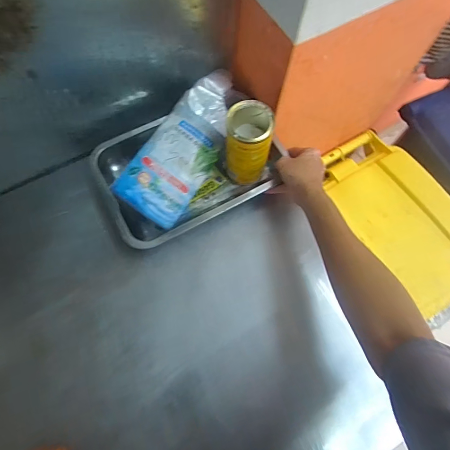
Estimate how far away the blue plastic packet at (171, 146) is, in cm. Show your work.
Edge pixels: (230, 79), (130, 206)
Real size ~ 27.0 cm
Apparent size = sqrt((230 - 130)**2 + (206 - 79)**2) = 162 px
Focal length ~ 340 px
Distance = focal length * real size / apparent size = 340 * 27.0 / 162 = 56.7 cm
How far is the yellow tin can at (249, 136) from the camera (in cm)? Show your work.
Edge pixels: (248, 99), (248, 185)
Real size ~ 14.0 cm
Apparent size = 185 - 99 = 86 px
Distance = focal length * real size / apparent size = 340 * 14.0 / 86 = 55.3 cm
